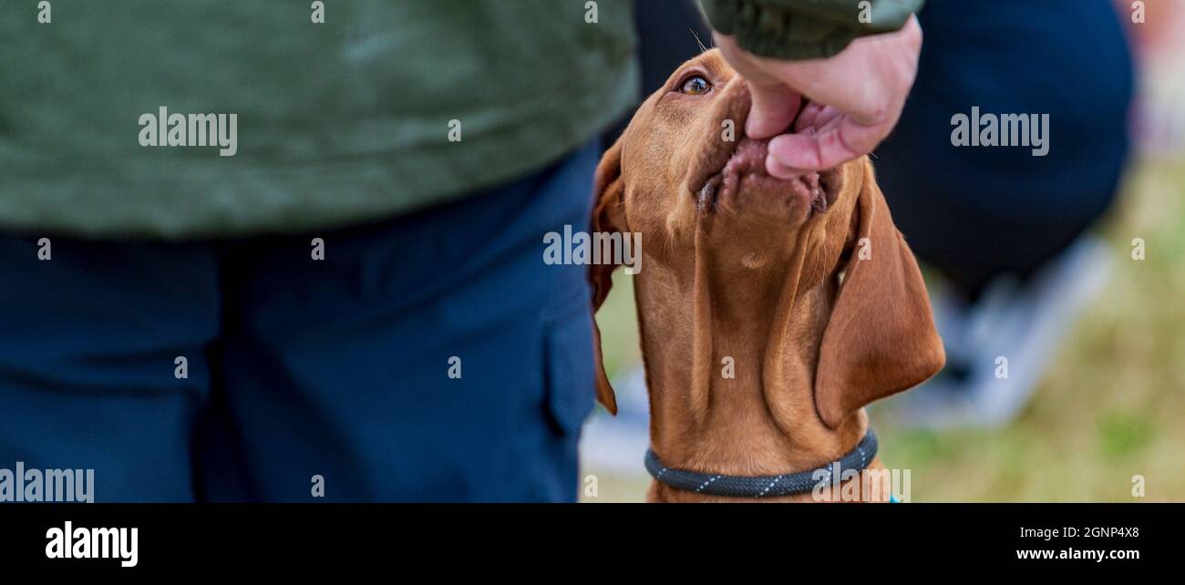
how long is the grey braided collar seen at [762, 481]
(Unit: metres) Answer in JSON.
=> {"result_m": 0.14}
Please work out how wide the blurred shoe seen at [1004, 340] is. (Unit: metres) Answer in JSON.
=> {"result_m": 0.12}
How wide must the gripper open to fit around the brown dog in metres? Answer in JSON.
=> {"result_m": 0.20}
